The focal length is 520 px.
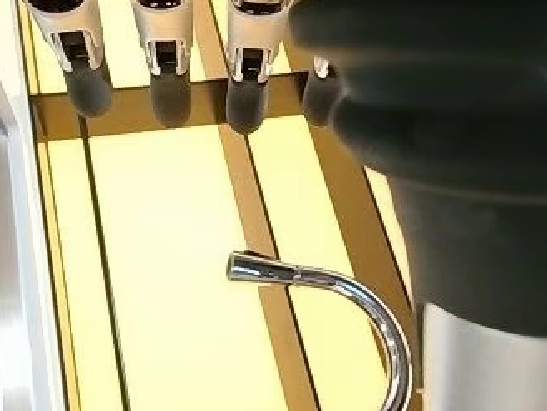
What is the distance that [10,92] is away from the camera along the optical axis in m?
0.552

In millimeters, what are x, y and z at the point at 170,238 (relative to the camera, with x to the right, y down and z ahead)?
(-169, 54, 828)

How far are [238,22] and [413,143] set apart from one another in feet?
0.334

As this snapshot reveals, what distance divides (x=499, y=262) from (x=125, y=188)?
2.693 ft

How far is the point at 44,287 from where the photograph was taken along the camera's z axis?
0.500 meters

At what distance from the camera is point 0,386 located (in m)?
0.442

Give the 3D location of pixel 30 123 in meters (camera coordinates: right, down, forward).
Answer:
(-0.320, -0.108, 0.653)

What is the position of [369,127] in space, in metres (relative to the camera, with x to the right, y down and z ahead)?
(0.012, -0.010, 0.067)

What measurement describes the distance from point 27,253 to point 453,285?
0.512 m

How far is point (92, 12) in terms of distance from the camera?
0.443 ft

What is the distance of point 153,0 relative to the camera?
132mm

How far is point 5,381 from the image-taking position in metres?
0.445

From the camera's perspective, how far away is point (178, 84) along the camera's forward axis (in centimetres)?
17.5

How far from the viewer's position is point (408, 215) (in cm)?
7.1

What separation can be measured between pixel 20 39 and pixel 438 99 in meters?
0.765

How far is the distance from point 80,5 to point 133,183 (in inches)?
29.43

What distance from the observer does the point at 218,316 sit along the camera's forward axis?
0.795 meters

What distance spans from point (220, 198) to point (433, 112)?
832mm
